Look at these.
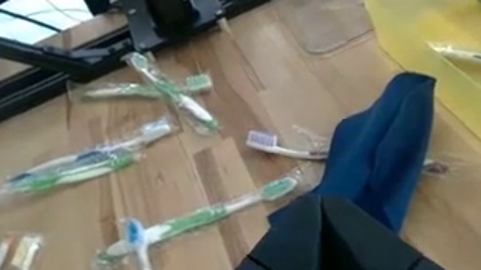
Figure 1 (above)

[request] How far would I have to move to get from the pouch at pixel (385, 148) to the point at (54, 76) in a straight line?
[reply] The Euclidean distance from the pouch at pixel (385, 148) to the point at (54, 76) measures 47.6 cm.
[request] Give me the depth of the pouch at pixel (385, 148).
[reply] The picture puts the pouch at pixel (385, 148) at a depth of 38.8 cm.
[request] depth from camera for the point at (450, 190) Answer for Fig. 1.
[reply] Relative to the camera, the point at (450, 190) sits at a depth of 38.5 cm.
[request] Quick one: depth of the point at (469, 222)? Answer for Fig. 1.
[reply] The z-distance from the camera to the point at (469, 222) is 36.1 cm.
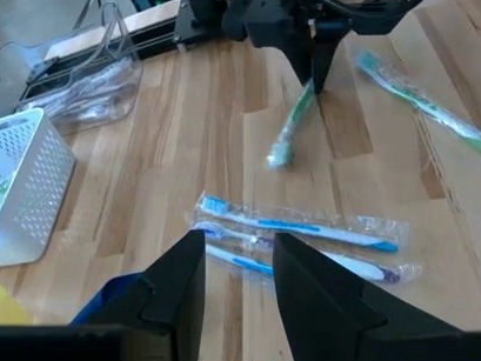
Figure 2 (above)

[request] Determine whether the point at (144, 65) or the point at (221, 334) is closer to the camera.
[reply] Of the point at (144, 65) and the point at (221, 334), the lower depth value goes to the point at (221, 334).
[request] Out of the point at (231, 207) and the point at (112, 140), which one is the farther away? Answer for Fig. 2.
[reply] Between the point at (231, 207) and the point at (112, 140), the object deeper in the scene is the point at (112, 140).
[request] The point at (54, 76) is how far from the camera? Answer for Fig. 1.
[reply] As far as I can tell, the point at (54, 76) is 68.5 cm from the camera.
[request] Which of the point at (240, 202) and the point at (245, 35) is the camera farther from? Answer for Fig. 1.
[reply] Between the point at (240, 202) and the point at (245, 35), the one lying at greater depth is the point at (245, 35).
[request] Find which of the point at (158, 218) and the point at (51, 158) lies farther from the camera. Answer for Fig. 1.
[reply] When the point at (158, 218) and the point at (51, 158) are compared by camera distance, the farther is the point at (51, 158).
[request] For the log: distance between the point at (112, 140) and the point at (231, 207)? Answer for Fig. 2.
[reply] distance from the point at (112, 140) to the point at (231, 207) is roughly 24.0 cm
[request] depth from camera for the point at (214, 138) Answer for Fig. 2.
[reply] The point at (214, 138) sits 46.5 cm from the camera.
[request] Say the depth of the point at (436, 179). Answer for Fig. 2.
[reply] The range from the camera to the point at (436, 179) is 34.3 cm.
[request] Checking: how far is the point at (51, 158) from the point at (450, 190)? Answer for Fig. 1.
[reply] A straight line from the point at (51, 158) to the point at (450, 190) would be 42.7 cm long.
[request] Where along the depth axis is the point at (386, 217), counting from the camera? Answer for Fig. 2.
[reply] The point at (386, 217) appears at a camera distance of 33.5 cm.
